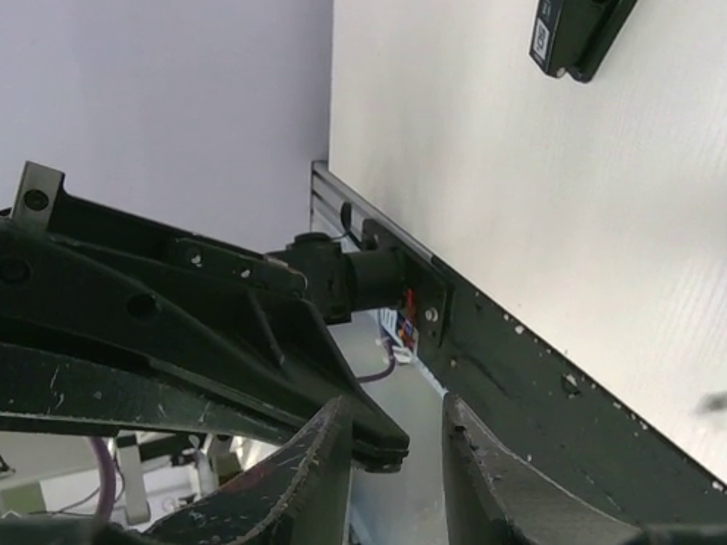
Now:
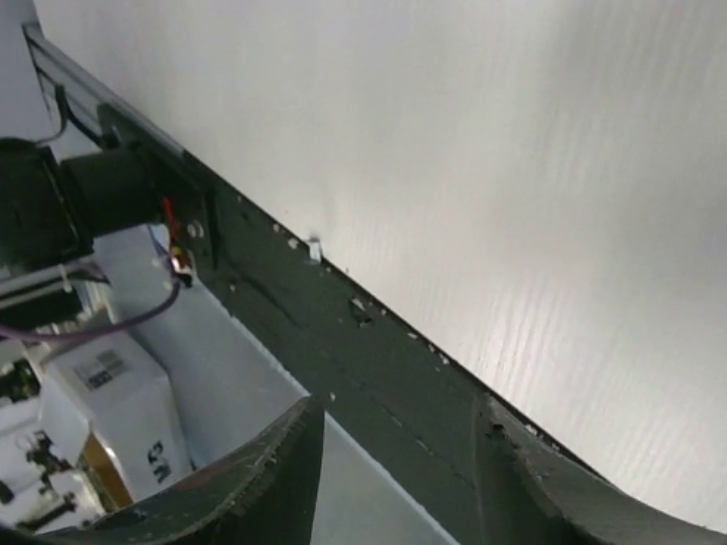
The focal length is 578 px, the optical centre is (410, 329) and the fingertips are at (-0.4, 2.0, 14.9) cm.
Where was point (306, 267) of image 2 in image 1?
[527, 349]
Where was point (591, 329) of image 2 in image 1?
out of view
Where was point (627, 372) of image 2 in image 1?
out of view
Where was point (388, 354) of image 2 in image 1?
[591, 421]
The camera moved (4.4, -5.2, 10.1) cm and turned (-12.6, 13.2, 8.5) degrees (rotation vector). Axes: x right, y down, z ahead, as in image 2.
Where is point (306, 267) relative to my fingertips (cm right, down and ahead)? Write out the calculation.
Same point in image 1: (527, 349)
Lens distortion: small
Without the rotation = (527, 349) rotated by (12.6, -13.2, -8.5) degrees = (385, 214)
Shift in x = 385 - 306 = 79 px
Pixels from centre = 385 - 410 = -25 px
Depth = (focal length * move right - pixels from centre * move ahead) / shift = (578 * 4.4 - (-25) * 10.1) / 79 = (2543.2 - (-252.5)) / 79 = 2795.7 / 79 = 35.4 cm
Right of the camera = (x - centre x) * depth / focal length = (306 - 410) * 35.4 / 578 = -6.4 cm
Down from the camera = (y - centre y) * depth / focal length = (267 - 329) * 35.4 / 578 = -3.8 cm
From the fingertips = (right, down, depth) - fingertips = (-6.4, -3.8, 35.4) - (-0.4, 2.0, 14.9) = (-6.0, -5.8, 20.5) cm
Is that point where the fingertips would close? no
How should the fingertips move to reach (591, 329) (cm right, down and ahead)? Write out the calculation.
Same point in image 1: out of view, so can't triangulate
Depth: about 21.0 cm
Right of the camera = (x - centre x) * depth / focal length = (591 - 410) * 21.0 / 578 = 6.6 cm
Down from the camera = (y - centre y) * depth / focal length = (329 - 329) * 21.0 / 578 = 0.0 cm
From the fingertips = (right, down, depth) - fingertips = (6.6, 0.0, 21.0) - (-0.4, 2.0, 14.9) = (7.0, -2.0, 6.1) cm
Is that point where the fingertips would close? no
